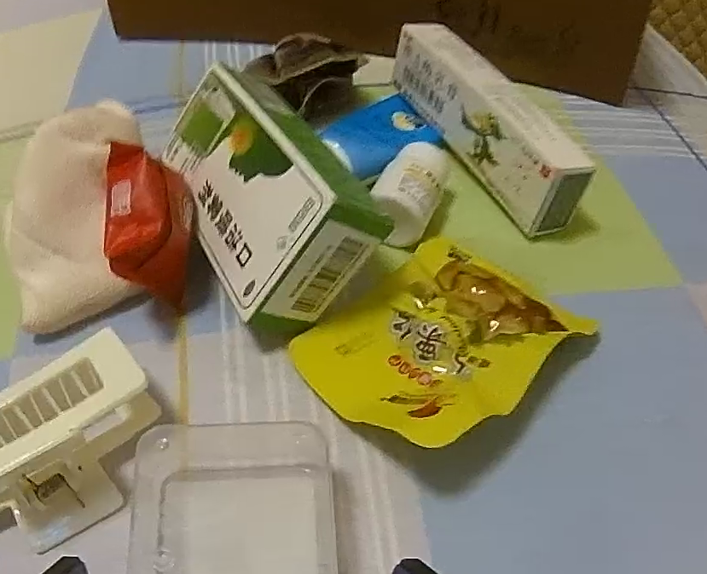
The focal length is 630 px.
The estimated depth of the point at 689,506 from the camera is 201 mm.
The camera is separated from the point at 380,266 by 267 mm.
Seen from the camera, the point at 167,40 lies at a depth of 411 mm.
